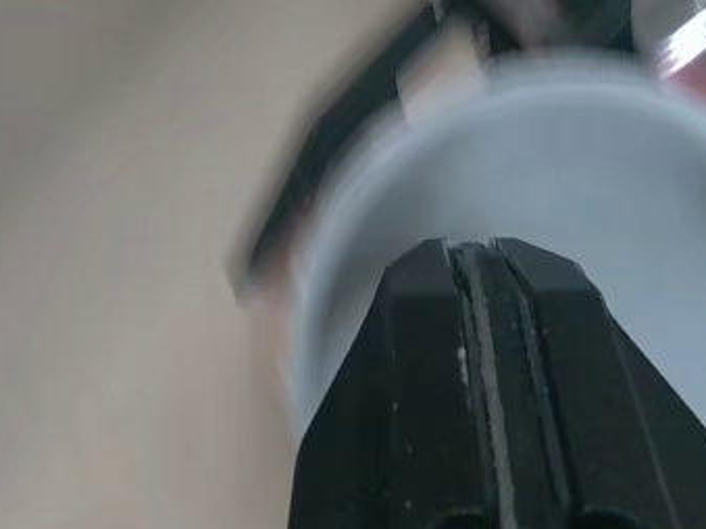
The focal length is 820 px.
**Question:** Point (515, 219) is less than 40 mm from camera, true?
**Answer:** no

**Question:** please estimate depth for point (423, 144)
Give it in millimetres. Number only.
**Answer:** 96

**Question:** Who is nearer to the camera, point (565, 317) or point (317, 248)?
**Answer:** point (565, 317)

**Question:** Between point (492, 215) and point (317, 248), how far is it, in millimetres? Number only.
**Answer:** 22

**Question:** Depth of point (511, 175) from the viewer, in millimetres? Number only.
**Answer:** 99

